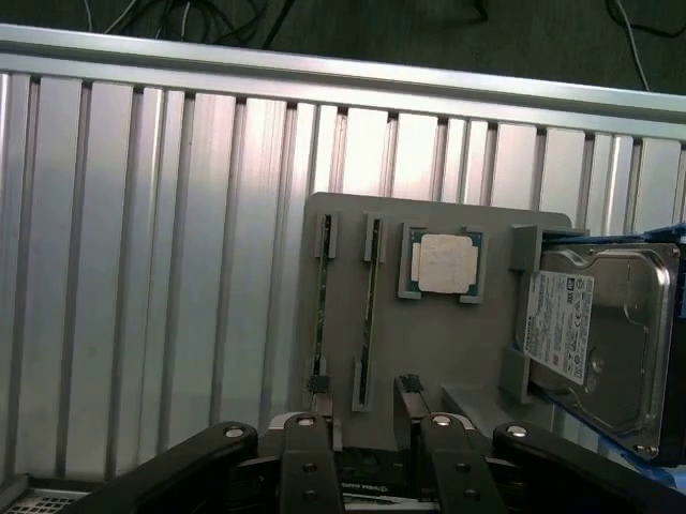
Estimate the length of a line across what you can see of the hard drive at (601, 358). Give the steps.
Actual size ≈ 10.1 cm
Edge pixels: (601, 243), (601, 433)
Apparent size = 433 − 243 = 190 px
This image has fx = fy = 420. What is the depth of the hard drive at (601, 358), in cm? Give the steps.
Depth = focal length × actual size ÷ apparent size = 420 × 10.1 ÷ 190 = 22.3 cm
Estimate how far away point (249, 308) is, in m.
0.33
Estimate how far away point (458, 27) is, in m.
1.16
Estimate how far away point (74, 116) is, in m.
0.33
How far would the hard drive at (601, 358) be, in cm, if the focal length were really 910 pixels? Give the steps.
Depth = focal length × actual size ÷ apparent size = 910 × 10.1 ÷ 190 = 48.4 cm
